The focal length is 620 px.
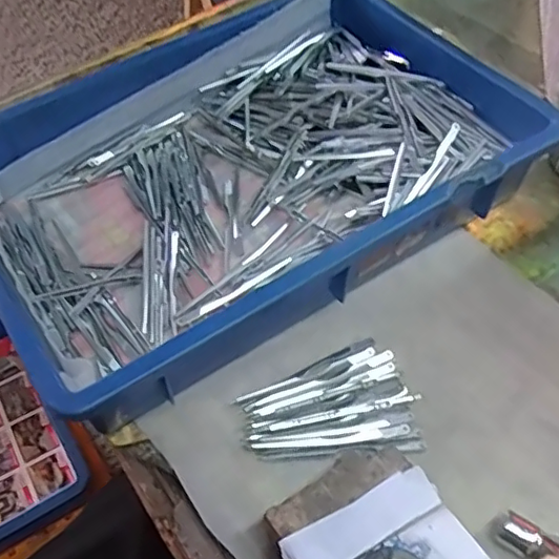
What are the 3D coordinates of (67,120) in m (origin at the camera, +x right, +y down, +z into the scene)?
(-0.177, -0.133, 0.516)

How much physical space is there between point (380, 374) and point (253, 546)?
0.143 m

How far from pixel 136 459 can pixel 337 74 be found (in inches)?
14.39

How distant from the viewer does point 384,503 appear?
0.346m

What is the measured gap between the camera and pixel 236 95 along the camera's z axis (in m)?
0.573

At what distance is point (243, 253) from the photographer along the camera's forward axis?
1.627 ft

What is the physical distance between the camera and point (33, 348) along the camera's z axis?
1.220ft

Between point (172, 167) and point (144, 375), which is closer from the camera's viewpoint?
point (144, 375)

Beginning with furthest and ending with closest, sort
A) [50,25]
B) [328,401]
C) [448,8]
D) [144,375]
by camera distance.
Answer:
1. [50,25]
2. [448,8]
3. [328,401]
4. [144,375]

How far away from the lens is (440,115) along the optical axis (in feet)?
1.731

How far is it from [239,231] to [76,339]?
156 millimetres

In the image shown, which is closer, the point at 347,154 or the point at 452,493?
the point at 452,493

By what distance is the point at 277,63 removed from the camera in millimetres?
582

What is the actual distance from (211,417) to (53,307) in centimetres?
14.6

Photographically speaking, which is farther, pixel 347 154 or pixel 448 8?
pixel 448 8

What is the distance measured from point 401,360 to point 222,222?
0.185 m

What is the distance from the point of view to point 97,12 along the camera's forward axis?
147.7cm

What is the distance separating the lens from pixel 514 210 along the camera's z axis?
1.730ft

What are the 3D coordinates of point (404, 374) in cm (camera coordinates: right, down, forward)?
(8.5, 6.6, 43.1)

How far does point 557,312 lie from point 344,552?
25.2 centimetres

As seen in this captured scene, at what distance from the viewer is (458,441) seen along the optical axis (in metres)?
0.407

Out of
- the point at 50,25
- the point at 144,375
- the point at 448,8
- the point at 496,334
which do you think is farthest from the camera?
the point at 50,25

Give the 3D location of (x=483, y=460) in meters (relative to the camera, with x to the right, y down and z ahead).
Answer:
(0.130, 0.116, 0.400)
